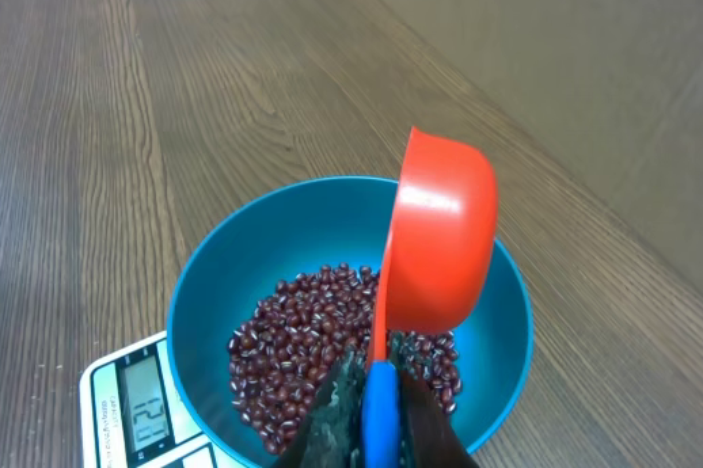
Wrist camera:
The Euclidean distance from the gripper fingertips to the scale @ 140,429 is twenty-one centimetres.
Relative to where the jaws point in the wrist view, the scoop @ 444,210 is three centimetres up.
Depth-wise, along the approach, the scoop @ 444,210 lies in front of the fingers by three centimetres.
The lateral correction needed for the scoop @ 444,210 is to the right.
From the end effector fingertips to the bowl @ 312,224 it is nineteen centimetres.
